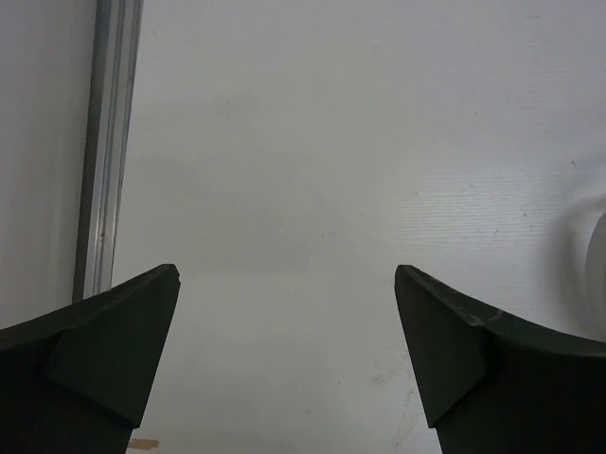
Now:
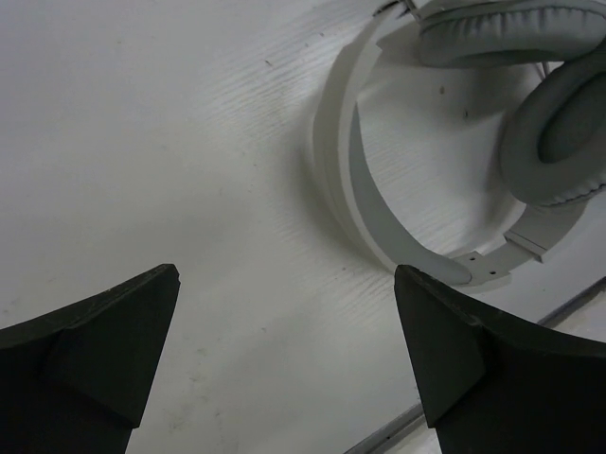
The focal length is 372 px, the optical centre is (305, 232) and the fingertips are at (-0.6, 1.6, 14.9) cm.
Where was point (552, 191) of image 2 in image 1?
out of view
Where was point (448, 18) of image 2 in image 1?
out of view
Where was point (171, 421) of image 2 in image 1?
[376, 375]
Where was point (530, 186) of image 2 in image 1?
out of view
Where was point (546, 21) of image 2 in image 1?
out of view
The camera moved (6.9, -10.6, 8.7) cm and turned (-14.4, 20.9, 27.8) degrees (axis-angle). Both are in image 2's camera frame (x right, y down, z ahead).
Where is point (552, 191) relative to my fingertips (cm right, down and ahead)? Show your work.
Match in image 1: out of view, so can't triangulate
Estimated depth ≈ 23.6 cm
Right of the camera ≈ 15.9 cm
Down from the camera ≈ -2.6 cm
From the fingertips = (right, down, depth) - fingertips = (15.9, -2.6, 23.6) - (-0.6, 1.6, 14.9) = (16.5, -4.2, 8.7) cm
Would closing now pinch that exact spot? no
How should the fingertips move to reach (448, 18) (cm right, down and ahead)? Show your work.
Match in image 1: out of view, so can't triangulate
Estimated depth ≈ 21.1 cm
Right of the camera ≈ 8.2 cm
Down from the camera ≈ -12.3 cm
From the fingertips = (right, down, depth) - fingertips = (8.2, -12.3, 21.1) - (-0.6, 1.6, 14.9) = (8.8, -13.9, 6.2) cm
Would closing now pinch that exact spot? no
